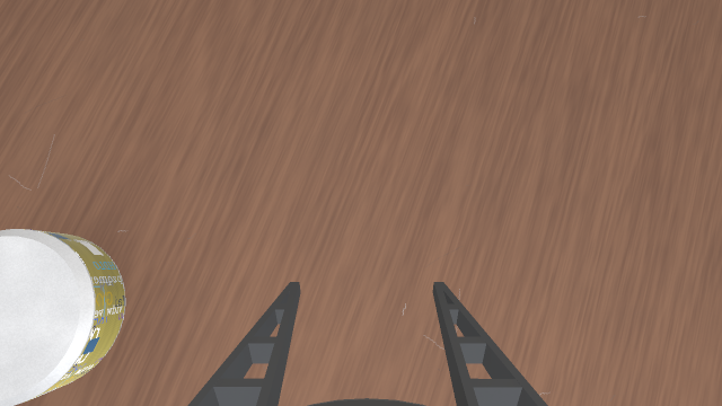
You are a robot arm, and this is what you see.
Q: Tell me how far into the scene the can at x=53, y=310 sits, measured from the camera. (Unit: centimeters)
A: 17.7
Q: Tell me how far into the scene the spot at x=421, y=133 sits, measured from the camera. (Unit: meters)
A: 0.240
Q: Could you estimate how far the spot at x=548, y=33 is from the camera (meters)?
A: 0.258
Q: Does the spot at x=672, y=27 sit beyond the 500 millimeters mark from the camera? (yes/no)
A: no
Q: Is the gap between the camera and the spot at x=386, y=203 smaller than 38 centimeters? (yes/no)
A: yes
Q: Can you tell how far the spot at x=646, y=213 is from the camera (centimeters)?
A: 23.8
